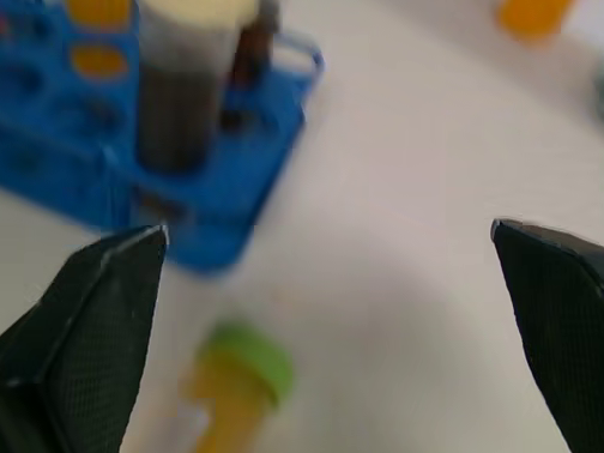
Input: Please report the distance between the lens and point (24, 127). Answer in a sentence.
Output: Point (24, 127) appears at a camera distance of 16.7 cm.
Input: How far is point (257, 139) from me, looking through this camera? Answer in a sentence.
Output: Seen from the camera, point (257, 139) lies at a depth of 19.9 cm.
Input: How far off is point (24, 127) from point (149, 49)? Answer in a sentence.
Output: Taking depth into account, point (149, 49) and point (24, 127) are 6.5 cm apart.
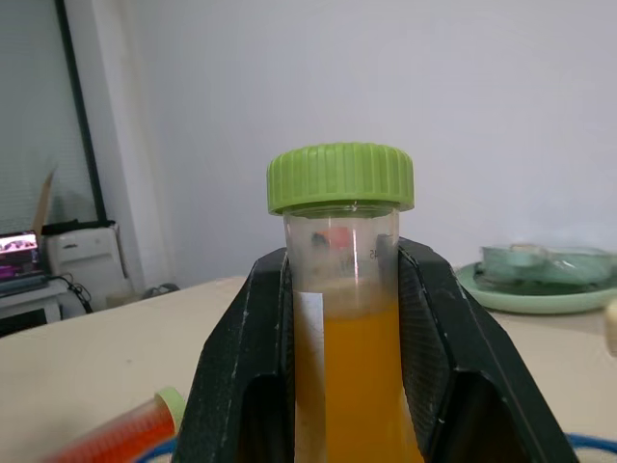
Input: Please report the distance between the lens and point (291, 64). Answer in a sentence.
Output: Point (291, 64) appears at a camera distance of 81.1 cm.
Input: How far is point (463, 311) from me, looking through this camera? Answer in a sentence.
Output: Seen from the camera, point (463, 311) lies at a depth of 6.5 cm.
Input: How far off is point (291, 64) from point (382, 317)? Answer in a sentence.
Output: Taking depth into account, point (382, 317) and point (291, 64) are 82.3 cm apart.
